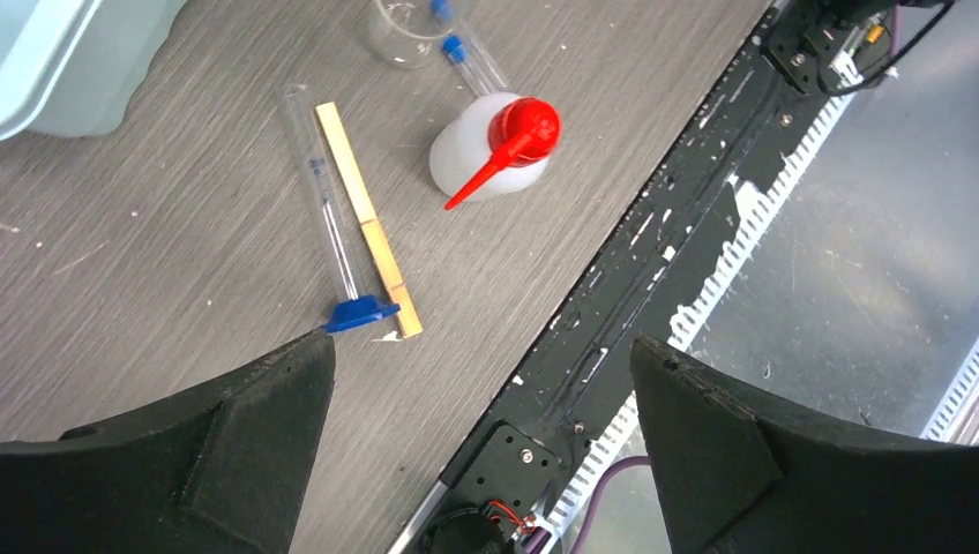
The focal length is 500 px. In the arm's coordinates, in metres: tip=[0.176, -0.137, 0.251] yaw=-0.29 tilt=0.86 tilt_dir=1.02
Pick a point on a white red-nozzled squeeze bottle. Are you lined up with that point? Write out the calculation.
White red-nozzled squeeze bottle: at (494, 144)
Going straight down, the gripper lands at: (399, 288)
Error right in the picture ≈ 0.040 m
Error up in the picture ≈ 0.084 m
Picture right, in the arm's axes = (cos(yaw), sin(yaw)) = (cos(-0.29), sin(-0.29)) = (0.958, -0.286)
Picture up, in the arm's axes = (-sin(yaw), cos(yaw)) = (0.286, 0.958)
Move = error right × picture right + error up × picture up = 0.040 × (0.958, -0.286) + 0.084 × (0.286, 0.958) = (0.062, 0.069) m
Target = tip + move = (0.176, -0.137) + (0.062, 0.069) = (0.238, -0.068) m
Length of the move = √(0.062² + 0.069²) = 0.093 m
Lined up (within 0.02 m)? 0.093 ≥ 0.02, so no
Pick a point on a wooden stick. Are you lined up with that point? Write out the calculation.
Wooden stick: at (409, 323)
Going straight down, the gripper lands at: (399, 288)
Error right in the picture ≈ 0.007 m
Error up in the picture ≈ -0.026 m
Picture right, in the arm's axes = (cos(yaw), sin(yaw)) = (cos(-0.29), sin(-0.29)) = (0.958, -0.286)
Picture up, in the arm's axes = (-sin(yaw), cos(yaw)) = (0.286, 0.958)
Move = error right × picture right + error up × picture up = 0.007 × (0.958, -0.286) + (-0.026) × (0.286, 0.958) = (-0.001, -0.027) m
Target = tip + move = (0.176, -0.137) + (-0.001, -0.027) = (0.175, -0.164) m
Length of the move = √((-0.001)² + (-0.027)²) = 0.027 m
Lined up (within 0.02 m)? 0.027 ≥ 0.02, so no
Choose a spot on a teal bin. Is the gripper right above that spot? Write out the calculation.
Teal bin: at (80, 45)
Going straight down, the gripper lands at: (399, 288)
Error right in the picture ≈ -0.143 m
Error up in the picture ≈ 0.113 m
Picture right, in the arm's axes = (cos(yaw), sin(yaw)) = (cos(-0.29), sin(-0.29)) = (0.958, -0.286)
Picture up, in the arm's axes = (-sin(yaw), cos(yaw)) = (0.286, 0.958)
Move = error right × picture right + error up × picture up = -0.143 × (0.958, -0.286) + 0.113 × (0.286, 0.958) = (-0.105, 0.149) m
Target = tip + move = (0.176, -0.137) + (-0.105, 0.149) = (0.071, 0.012) m
Length of the move = √((-0.105)² + 0.149²) = 0.182 m
Lined up (within 0.02 m)? 0.182 ≥ 0.02, so no
